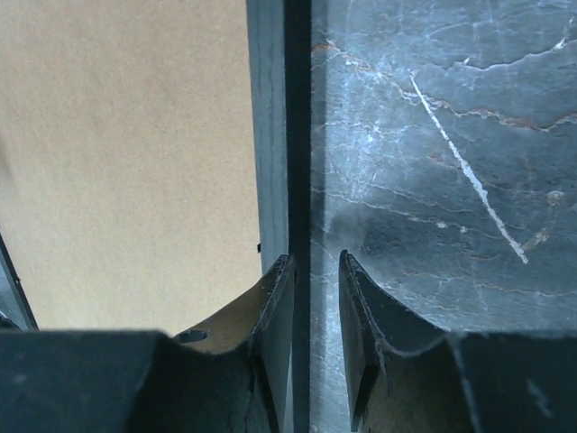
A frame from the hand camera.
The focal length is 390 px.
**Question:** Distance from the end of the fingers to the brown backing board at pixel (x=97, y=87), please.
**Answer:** That's about 150 millimeters.

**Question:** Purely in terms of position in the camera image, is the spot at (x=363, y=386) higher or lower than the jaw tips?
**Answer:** In the camera image, the spot at (x=363, y=386) appears lower than the jaw tips.

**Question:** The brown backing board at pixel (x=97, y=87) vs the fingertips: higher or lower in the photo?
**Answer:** The brown backing board at pixel (x=97, y=87) is higher in the photo.

